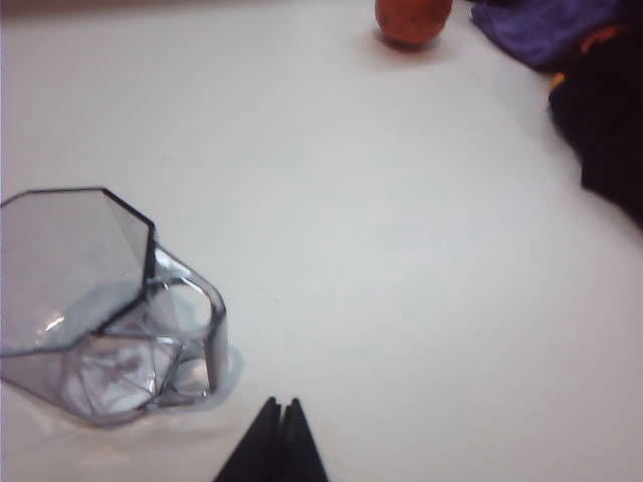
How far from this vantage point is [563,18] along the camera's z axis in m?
0.470

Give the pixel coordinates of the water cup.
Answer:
(101, 306)

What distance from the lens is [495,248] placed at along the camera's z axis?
328mm

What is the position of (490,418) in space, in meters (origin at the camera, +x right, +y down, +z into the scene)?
(0.090, 0.098, 0.252)

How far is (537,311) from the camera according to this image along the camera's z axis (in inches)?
11.72

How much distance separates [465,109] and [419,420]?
0.299 meters

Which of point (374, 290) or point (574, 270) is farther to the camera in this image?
point (574, 270)

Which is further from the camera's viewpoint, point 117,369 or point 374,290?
point 374,290

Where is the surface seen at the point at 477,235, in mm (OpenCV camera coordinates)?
(110, -3, 334)

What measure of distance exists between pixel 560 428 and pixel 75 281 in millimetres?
293

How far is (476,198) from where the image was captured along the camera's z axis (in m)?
0.359

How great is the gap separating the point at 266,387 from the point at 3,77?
0.365m

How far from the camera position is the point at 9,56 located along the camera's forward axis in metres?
0.418

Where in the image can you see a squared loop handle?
[196, 332]

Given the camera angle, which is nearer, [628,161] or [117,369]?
[117,369]

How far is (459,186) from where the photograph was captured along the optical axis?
0.365 metres

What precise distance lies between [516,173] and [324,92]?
0.186m

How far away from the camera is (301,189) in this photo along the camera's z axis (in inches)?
13.70

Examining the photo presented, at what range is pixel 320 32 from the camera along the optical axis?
49.8 centimetres
